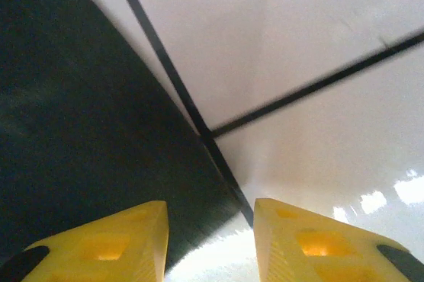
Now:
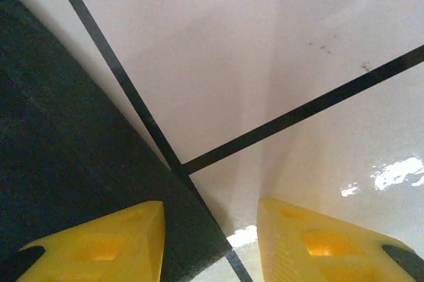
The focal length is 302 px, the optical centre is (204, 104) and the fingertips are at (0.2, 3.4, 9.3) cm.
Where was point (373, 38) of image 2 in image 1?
[391, 14]
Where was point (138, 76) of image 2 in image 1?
[177, 55]
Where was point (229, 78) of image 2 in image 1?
[255, 55]
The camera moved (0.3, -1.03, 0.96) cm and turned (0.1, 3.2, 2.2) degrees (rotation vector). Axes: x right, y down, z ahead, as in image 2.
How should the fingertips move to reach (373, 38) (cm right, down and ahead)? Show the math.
Match in image 1: (391, 14)
Lens distortion: small
Corrected for the turn = (391, 14) rotated by (-0.1, -3.2, -2.2) degrees = (365, 11)
Disparity in y = 11 - 38 = -27 px
Pixels from centre = 11 - 104 = -93 px
Depth = (focal length × move down - pixels from centre × move ahead) / disparity = (302 × (-1.03) - (-93) × 0.96) / (-27) = (-311.06 - (-89.28)) / (-27) = -221.78 / (-27) = 8.2 cm
Right of the camera = (x - centre x) × depth / focal length = (373 - 204) × 8.2 / 302 = 4.6 cm
Down from the camera = (y - centre y) × depth / focal length = (38 - 104) × 8.2 / 302 = -1.8 cm
From the fingertips = (right, down, depth) - fingertips = (4.6, -1.8, 8.2) - (0.2, 3.4, 9.3) = (4.4, -5.2, -1.1) cm
Is that point where the fingertips would close? no
